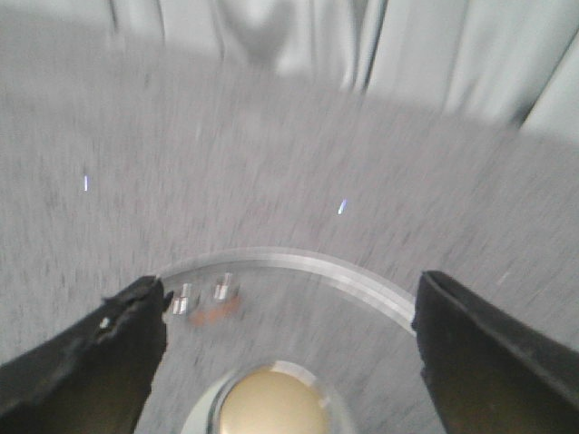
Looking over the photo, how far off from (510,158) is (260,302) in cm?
26.6

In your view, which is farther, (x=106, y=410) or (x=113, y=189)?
(x=113, y=189)

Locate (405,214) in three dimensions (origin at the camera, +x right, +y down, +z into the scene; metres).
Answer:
(0.084, -0.002, 0.327)

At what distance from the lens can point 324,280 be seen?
0.900 feet

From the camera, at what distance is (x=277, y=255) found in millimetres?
285

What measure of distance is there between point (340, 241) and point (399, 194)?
0.07m

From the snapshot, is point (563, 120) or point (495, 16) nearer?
point (495, 16)

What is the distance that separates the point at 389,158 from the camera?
375 millimetres

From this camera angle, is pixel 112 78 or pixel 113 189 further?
pixel 112 78

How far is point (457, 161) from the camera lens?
0.38m

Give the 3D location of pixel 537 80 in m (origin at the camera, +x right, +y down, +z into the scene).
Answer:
(0.226, -0.125, 0.406)

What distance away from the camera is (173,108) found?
397 millimetres

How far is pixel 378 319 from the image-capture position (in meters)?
0.26

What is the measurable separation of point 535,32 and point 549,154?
106 millimetres

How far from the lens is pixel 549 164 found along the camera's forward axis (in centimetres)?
38.8

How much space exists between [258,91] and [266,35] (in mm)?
63

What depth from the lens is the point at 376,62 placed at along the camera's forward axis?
43.2 cm

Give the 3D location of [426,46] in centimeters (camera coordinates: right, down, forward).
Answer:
(12.6, -15.6, 40.8)

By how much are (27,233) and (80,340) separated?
9.41 inches

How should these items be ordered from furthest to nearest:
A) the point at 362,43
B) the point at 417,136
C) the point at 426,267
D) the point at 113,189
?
the point at 362,43, the point at 417,136, the point at 113,189, the point at 426,267

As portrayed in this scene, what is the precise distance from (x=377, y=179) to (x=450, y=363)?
0.27 metres

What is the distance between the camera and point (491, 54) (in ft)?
1.34

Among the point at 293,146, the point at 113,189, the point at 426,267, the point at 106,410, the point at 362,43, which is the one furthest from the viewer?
the point at 362,43
